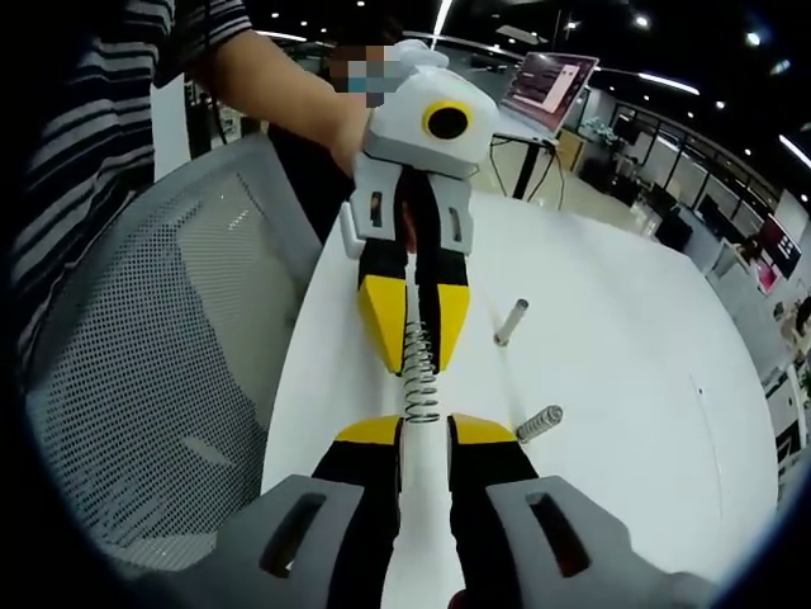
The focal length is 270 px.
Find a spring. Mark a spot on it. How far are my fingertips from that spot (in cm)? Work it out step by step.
Where the fingertips would meet: pixel (423, 424), depth ≈ 12.5 cm
Spring: pixel (418, 368), depth ≈ 12.8 cm
Ahead = object depth - fingertip depth = 12.8 - 12.5 = 0.3 cm
Right of the fingertips ≈ -0.2 cm
Down from the fingertips ≈ -2.9 cm
Total distance = √(ahead² + right² + down²) = √(0.3² + (-0.2)² + (-2.9)²) = 2.9 cm
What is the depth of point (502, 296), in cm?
31.6
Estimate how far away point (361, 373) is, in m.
0.225
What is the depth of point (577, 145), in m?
3.540
